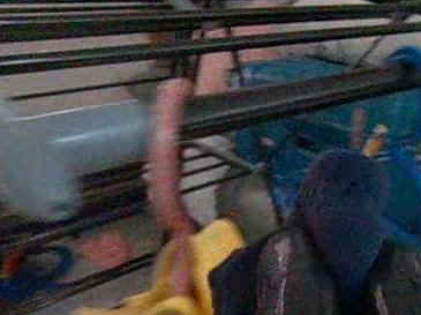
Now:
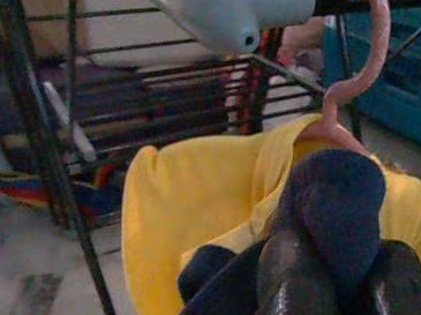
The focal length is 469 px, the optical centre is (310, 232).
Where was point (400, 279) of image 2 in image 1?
on the gripper
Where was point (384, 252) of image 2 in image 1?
on the gripper
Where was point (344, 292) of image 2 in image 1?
on the gripper
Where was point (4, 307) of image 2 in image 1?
out of view
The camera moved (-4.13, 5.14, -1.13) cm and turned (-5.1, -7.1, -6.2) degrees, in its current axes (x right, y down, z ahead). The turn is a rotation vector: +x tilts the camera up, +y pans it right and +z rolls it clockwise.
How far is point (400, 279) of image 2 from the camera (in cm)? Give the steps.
Match in image 1: it moves with the camera, so can't triangulate
Depth by eye ~ 7.3 cm
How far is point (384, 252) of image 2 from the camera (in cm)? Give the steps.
Match in image 1: it moves with the camera, so can't triangulate
Depth by eye ~ 8.1 cm
